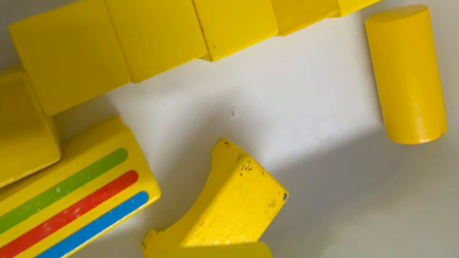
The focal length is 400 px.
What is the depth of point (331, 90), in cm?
20.7
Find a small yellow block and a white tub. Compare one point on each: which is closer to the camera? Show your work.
Small yellow block: at (152, 9), depth ≈ 14.0 cm
White tub: at (401, 224), depth ≈ 19.9 cm
Depths: 14.0 < 19.9
Closer: small yellow block
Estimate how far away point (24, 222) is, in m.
0.132
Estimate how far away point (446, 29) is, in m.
0.199
